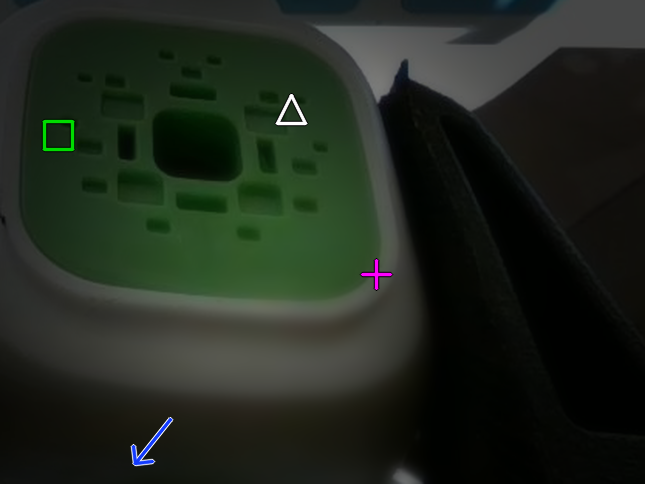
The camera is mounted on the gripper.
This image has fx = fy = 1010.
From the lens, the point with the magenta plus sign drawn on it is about 9.5 centimeters away.
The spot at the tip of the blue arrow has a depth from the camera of 8.9 centimeters.
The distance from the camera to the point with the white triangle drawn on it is 10.2 centimeters.
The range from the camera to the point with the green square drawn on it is 9.1 centimeters.
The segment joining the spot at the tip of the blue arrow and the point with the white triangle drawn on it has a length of 3.8 centimeters.
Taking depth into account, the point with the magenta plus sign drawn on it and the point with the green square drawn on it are 3.2 centimeters apart.
